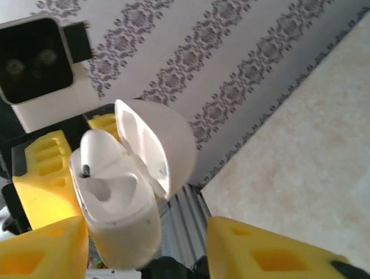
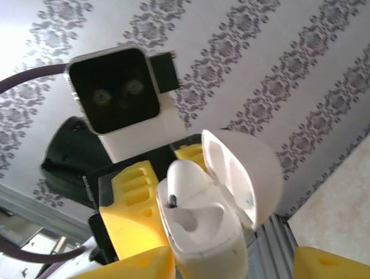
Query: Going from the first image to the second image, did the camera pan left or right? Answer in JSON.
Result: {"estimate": "left"}
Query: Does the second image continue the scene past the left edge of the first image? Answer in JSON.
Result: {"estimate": "yes"}
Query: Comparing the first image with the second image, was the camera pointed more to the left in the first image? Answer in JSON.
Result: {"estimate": "no"}
